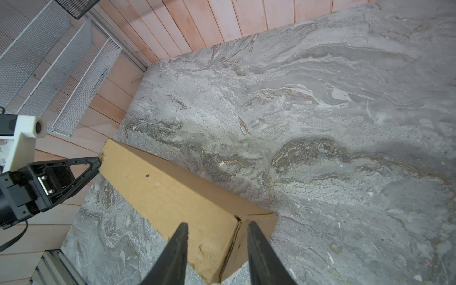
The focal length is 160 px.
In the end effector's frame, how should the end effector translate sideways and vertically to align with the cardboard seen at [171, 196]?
Left 47 millimeters, down 44 millimeters.

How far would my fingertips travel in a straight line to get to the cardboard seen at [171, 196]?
94 millimeters.

